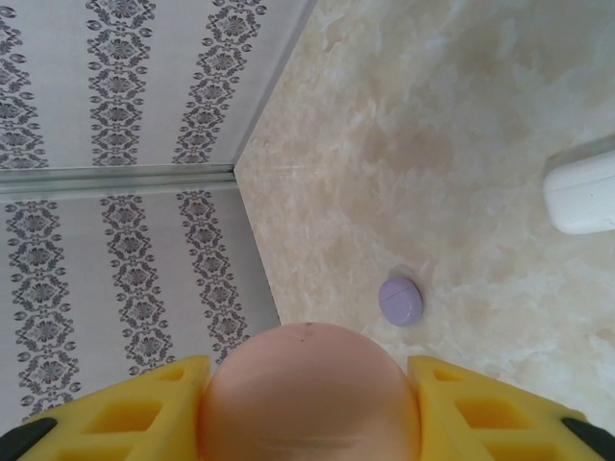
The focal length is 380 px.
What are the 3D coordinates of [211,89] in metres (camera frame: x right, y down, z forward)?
(-0.148, -0.224, 0.581)

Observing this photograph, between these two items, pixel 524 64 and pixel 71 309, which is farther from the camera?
pixel 71 309

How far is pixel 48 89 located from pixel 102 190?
0.218m

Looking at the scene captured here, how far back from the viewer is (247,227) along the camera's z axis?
780 mm

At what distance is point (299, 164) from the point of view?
0.529 metres

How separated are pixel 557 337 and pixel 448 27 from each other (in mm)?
254

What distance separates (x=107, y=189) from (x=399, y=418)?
0.720m

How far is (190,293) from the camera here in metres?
0.672

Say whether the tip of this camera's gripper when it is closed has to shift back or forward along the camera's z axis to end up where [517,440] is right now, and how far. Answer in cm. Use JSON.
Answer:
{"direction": "back", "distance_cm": 3.6}

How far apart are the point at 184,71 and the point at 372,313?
41.9 centimetres

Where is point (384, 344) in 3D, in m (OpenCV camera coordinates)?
(0.087, 0.123, 0.424)

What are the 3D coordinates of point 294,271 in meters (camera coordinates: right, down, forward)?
(-0.020, 0.056, 0.580)

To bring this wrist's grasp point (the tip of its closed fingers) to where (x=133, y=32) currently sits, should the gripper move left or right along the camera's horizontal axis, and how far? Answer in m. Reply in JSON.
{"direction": "left", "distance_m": 0.212}

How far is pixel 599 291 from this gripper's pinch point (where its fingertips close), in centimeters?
23.6

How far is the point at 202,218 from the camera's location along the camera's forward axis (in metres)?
0.744

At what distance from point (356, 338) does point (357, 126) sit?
0.360 m

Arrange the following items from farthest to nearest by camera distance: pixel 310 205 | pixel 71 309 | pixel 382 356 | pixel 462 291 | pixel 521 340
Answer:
pixel 71 309
pixel 310 205
pixel 462 291
pixel 521 340
pixel 382 356

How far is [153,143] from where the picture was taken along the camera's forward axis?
0.652 meters

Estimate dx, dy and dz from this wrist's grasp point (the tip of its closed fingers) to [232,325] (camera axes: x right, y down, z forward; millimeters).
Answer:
(-137, 128, 587)

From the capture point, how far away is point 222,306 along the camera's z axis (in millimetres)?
687

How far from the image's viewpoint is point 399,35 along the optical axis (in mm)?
349

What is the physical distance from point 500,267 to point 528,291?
0.027m

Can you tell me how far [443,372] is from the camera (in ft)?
0.267

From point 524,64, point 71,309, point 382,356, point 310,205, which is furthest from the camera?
point 71,309

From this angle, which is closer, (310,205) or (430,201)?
(430,201)

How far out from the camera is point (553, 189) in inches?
9.32

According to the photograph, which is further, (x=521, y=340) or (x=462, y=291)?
(x=462, y=291)
